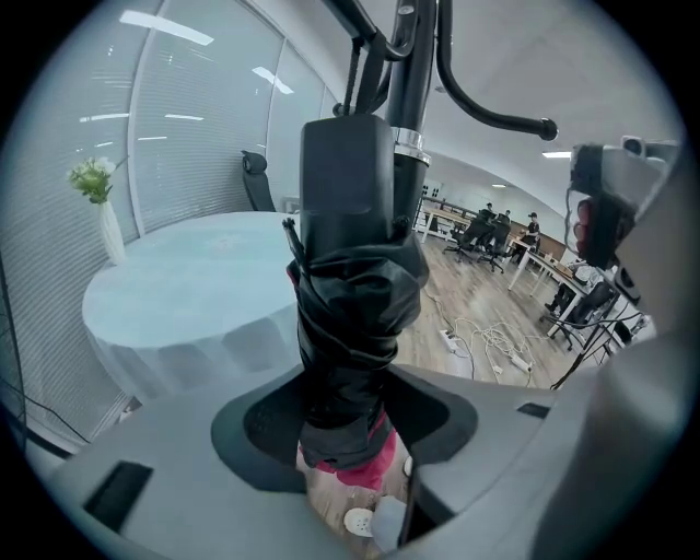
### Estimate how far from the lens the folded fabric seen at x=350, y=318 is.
~5.4 cm.

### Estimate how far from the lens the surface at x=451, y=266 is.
~270.9 cm.

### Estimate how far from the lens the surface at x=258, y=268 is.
~36.9 cm.

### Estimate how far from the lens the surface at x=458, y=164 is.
~315.8 cm.

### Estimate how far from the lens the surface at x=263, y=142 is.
~103.4 cm.

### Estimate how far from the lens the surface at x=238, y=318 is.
~23.9 cm.

